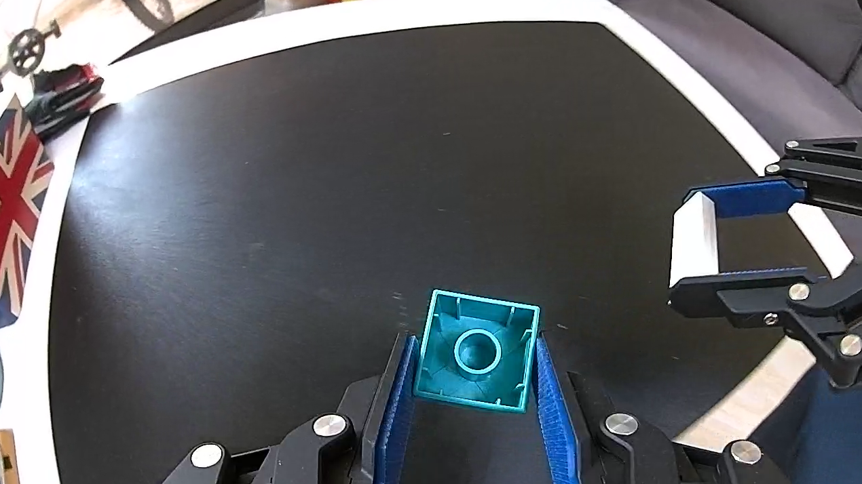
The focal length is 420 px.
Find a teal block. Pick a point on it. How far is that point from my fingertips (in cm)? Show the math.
Where the fingertips would meet: at (474, 353), depth ≈ 13.1 cm
Teal block: at (476, 343), depth ≈ 11.6 cm
Forward = object depth - fingertip depth = 11.6 - 13.1 = -1.5 cm
Right of the fingertips ≈ 0.1 cm
Down from the fingertips ≈ -0.7 cm
Straight-line distance = √(forward² + right² + down²) = √((-1.5)² + 0.1² + (-0.7)²) = 1.7 cm
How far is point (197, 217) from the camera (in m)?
0.233
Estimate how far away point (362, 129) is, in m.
0.302
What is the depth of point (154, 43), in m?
0.907
